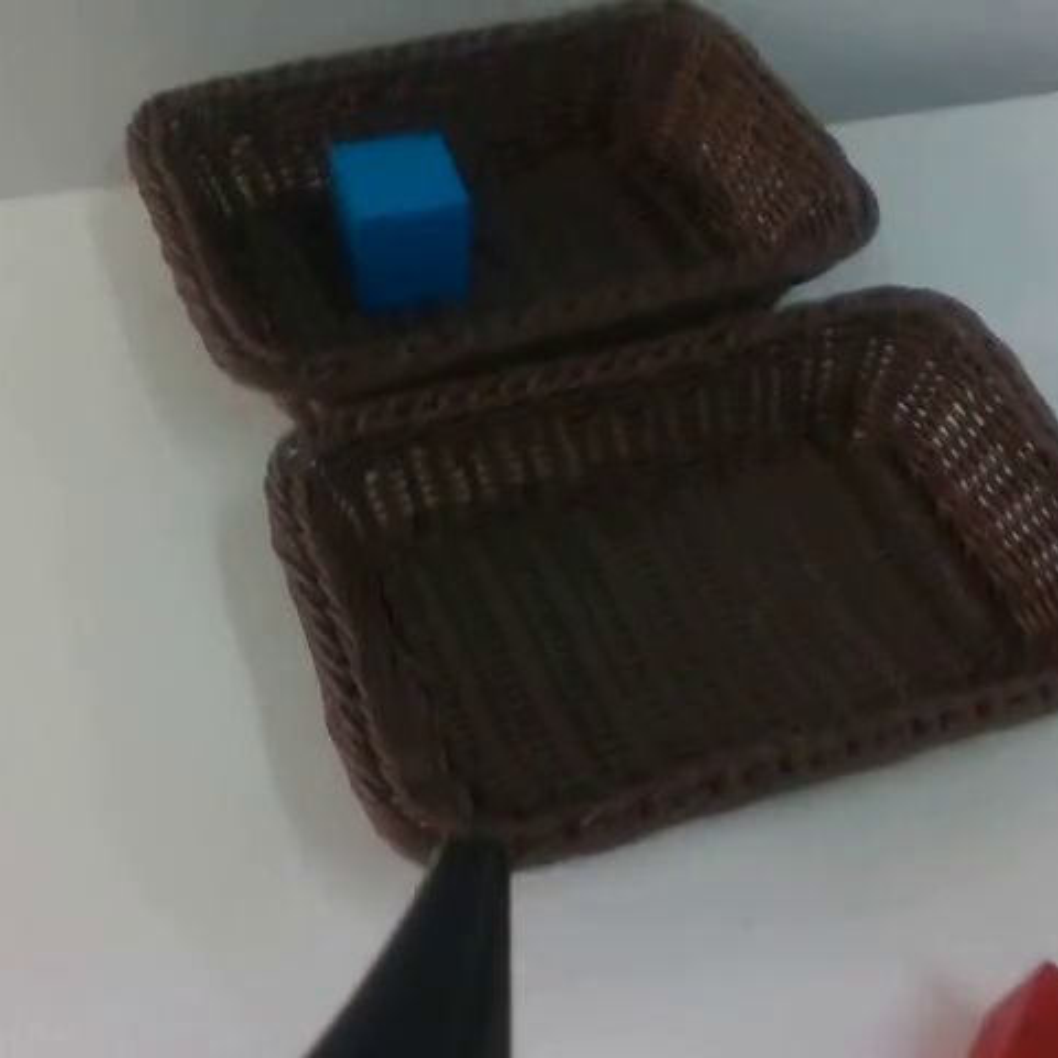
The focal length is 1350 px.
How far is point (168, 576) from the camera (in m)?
0.533
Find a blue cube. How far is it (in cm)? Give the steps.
Position in the image: (400, 197)
Opposite edges: (392, 138), (416, 304)
Apparent size = √((416 - 392)² + (304 - 138)²) = 168 px
Actual size ≈ 7.0 cm
Depth = focal length · actual size / apparent size = 1350 · 7.0 / 168 = 56.2 cm
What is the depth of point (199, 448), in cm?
57.2
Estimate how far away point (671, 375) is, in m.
0.532
